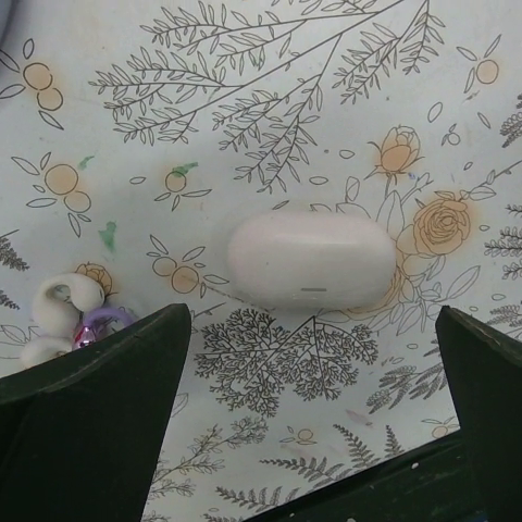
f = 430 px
Estimate the tiny white earbud at (57, 315)'s real width, not how big it looks in the image. I need it in centimetres.
=> The tiny white earbud at (57, 315): about 1.9cm.
Guess how far the tiny white earbud at (57, 315) is from the lens. I need it in centimetres.
=> That's 17.6cm.
